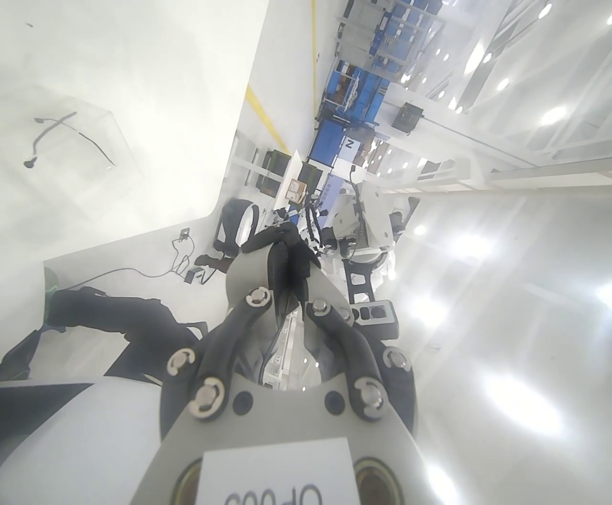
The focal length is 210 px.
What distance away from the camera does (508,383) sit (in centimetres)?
348.8

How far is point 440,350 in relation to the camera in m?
4.39

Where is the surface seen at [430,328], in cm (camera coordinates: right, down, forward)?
(299.3, 171.6, 470.1)

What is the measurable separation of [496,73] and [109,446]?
729.5cm

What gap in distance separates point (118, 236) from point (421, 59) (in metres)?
6.41

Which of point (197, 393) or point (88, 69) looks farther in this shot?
point (88, 69)

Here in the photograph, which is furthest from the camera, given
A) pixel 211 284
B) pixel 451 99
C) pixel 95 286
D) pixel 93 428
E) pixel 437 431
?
pixel 451 99

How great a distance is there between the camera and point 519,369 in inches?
136.66

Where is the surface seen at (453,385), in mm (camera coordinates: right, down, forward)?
(2989, 2520, 4004)

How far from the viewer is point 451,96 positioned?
4674 millimetres

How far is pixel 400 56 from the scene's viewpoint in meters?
4.16

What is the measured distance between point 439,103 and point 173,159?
6.38m

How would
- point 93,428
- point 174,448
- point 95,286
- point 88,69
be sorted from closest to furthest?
point 174,448 < point 88,69 < point 93,428 < point 95,286

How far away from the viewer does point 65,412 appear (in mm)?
296

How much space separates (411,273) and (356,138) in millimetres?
3811

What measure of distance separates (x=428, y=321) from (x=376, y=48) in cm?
570.9

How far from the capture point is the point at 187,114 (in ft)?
1.28

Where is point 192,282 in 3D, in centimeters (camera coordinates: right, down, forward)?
(-106.6, 33.5, 223.7)

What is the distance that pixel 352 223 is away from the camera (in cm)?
18.9

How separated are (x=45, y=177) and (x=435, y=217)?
6740mm

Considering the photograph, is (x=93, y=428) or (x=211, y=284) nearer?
(x=93, y=428)

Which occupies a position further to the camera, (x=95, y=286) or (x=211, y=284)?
(x=211, y=284)

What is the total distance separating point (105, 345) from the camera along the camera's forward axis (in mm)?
1340
